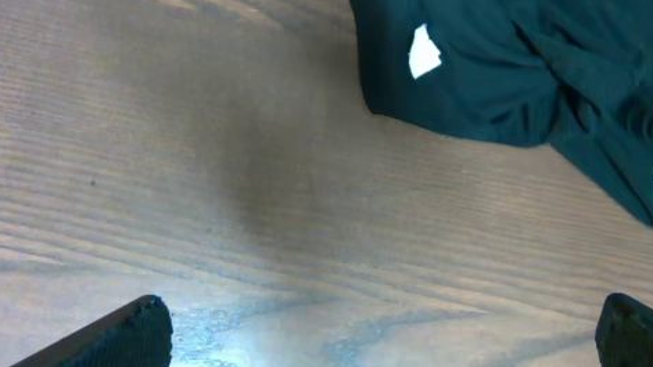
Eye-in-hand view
<question>The gripper must shift which way to line up with the black fabric at (596, 11), left or right?</question>
<answer>right</answer>
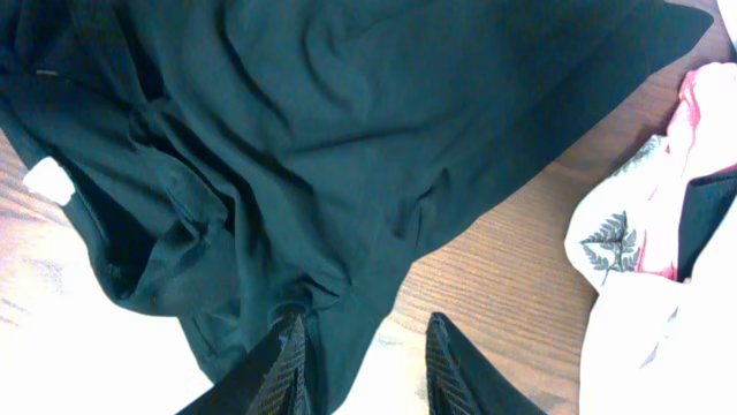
<question>The gripper must shift which way to line up with the black fabric at (712, 189), left or right?</question>
<answer>right</answer>
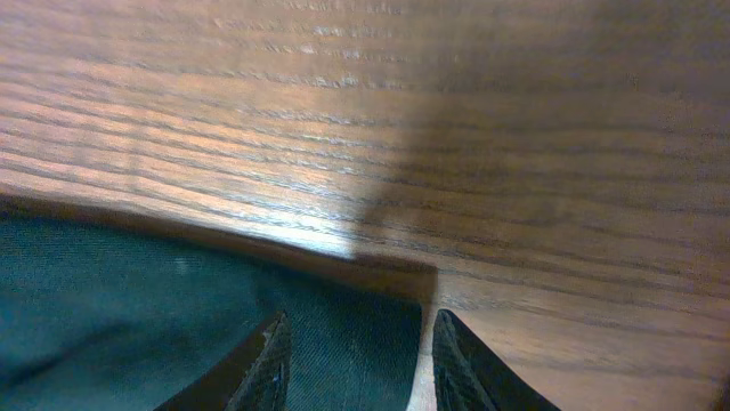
<question>The gripper must shift which way to line up with the black fabric at (130, 307), left or right?</question>
<answer>left</answer>
